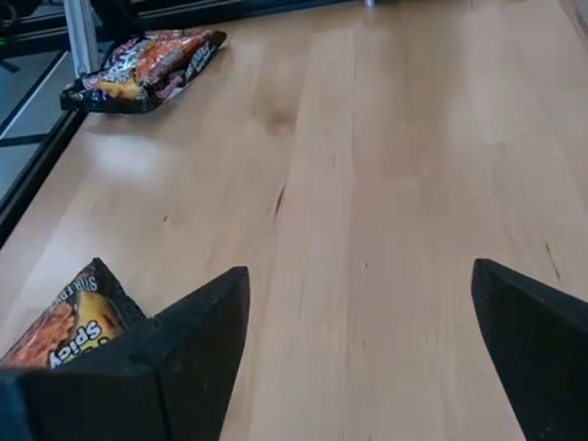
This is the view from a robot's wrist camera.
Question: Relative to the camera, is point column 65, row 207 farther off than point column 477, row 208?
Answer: yes

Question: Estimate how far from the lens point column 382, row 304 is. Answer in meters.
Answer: 0.220m

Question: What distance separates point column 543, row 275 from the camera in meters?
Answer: 0.206m

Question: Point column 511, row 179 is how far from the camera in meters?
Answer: 0.248m

